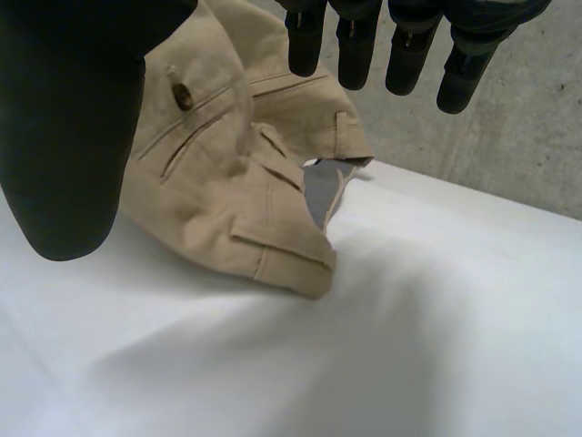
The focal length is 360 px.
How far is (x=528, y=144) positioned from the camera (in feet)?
1.558

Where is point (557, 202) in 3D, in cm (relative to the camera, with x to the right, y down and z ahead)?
(35.6, -1.7, 46.8)

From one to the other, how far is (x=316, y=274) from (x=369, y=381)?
0.089 m

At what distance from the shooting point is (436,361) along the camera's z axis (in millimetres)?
242

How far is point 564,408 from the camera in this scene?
0.715 ft

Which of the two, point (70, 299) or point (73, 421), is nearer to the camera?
point (73, 421)

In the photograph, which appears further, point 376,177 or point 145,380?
point 376,177

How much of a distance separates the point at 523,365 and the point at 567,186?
1.070 ft

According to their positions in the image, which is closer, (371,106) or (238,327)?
(238,327)

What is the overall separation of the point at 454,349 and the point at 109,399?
0.225 metres

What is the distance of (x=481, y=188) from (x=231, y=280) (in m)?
0.409

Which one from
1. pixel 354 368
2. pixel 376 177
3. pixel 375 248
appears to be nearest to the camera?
pixel 354 368

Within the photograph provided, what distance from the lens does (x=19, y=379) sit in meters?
0.210

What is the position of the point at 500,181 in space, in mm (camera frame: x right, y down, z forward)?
(301, -48, 503)

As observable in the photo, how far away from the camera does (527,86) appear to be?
46.3 cm

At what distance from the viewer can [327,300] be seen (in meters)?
0.285

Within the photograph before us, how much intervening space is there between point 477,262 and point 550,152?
235mm

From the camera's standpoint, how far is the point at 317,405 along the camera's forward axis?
0.211 metres

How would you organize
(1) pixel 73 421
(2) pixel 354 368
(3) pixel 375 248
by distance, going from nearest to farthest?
(1) pixel 73 421 → (2) pixel 354 368 → (3) pixel 375 248

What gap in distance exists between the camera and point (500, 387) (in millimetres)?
227

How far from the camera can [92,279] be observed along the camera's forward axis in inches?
11.07

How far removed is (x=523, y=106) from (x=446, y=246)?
0.833ft

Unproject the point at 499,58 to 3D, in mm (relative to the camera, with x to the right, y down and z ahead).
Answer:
(284, -210, 476)
